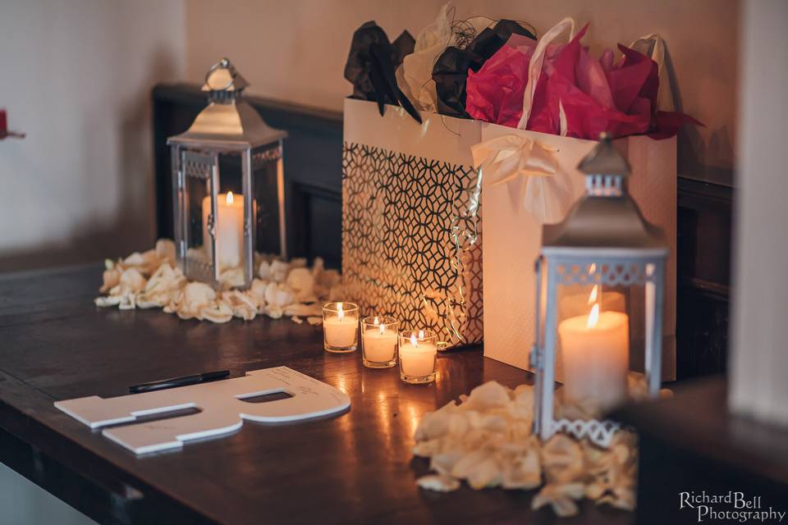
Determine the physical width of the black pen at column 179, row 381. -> 1 cm
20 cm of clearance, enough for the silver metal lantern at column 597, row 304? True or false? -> true
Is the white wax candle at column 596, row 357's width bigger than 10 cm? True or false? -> false
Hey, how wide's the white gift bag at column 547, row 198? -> 25 cm
